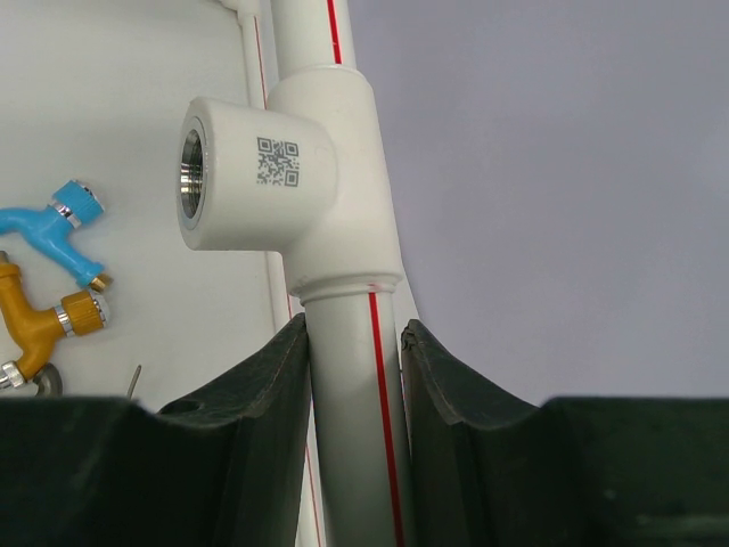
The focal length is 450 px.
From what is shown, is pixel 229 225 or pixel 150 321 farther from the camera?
pixel 150 321

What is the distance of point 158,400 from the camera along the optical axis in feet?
1.43

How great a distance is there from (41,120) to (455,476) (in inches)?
20.39

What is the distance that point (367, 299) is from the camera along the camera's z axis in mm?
122

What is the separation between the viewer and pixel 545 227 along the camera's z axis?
0.53 metres

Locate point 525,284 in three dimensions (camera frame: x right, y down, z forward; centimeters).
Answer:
(20.0, 1.4, 55.9)

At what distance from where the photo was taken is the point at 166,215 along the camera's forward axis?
19.01 inches

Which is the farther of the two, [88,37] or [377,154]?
[88,37]

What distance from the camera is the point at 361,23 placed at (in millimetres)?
673

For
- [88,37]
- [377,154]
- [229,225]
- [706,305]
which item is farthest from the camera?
[88,37]

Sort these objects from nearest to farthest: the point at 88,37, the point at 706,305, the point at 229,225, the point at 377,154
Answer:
the point at 229,225 → the point at 377,154 → the point at 706,305 → the point at 88,37

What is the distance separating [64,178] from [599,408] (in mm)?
511

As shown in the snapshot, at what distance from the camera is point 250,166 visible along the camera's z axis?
10.3 cm

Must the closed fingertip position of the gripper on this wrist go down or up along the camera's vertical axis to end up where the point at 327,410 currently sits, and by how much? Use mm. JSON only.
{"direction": "down", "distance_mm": 19}

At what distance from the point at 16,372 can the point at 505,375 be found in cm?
54.1

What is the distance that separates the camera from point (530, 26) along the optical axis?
1.607 feet

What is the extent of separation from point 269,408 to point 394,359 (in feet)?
0.17

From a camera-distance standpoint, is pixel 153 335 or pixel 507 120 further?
pixel 507 120

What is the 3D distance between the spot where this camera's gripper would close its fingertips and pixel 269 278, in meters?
0.41

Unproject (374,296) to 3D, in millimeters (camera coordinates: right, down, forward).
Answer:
(2, 7, 123)

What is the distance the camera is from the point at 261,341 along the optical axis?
1.706 ft

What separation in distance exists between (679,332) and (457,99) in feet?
1.22

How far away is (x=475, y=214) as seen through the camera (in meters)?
0.59

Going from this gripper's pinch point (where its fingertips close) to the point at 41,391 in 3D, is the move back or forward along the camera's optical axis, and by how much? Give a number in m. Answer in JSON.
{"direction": "forward", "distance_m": 0.223}

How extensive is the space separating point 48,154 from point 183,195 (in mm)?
408

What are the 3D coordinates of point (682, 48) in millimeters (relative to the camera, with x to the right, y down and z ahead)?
(284, -201, 395)

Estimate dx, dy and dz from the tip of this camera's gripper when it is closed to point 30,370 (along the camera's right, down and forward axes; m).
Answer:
(-0.275, 0.063, 0.216)
